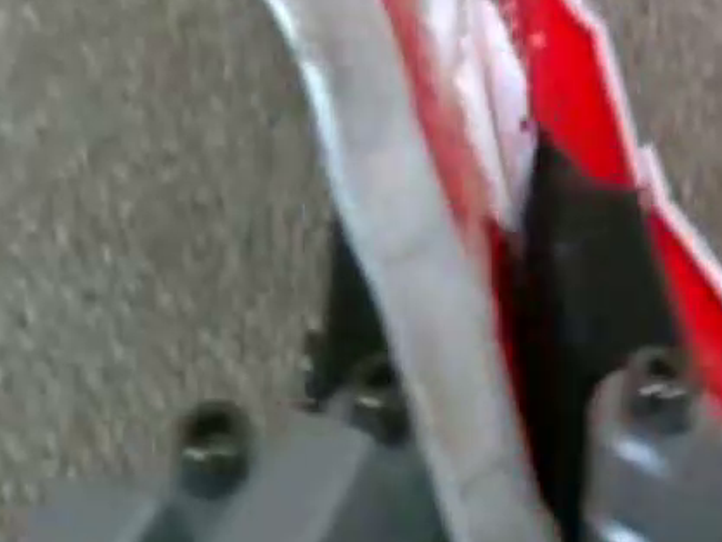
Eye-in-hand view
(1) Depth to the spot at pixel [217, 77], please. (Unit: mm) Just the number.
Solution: 141
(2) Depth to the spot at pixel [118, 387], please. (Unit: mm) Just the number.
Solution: 138
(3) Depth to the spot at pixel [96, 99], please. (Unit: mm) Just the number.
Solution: 140
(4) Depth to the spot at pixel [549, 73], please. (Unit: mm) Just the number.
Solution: 120
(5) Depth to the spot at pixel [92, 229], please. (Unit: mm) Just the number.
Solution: 139
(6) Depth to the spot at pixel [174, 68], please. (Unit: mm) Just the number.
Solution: 141
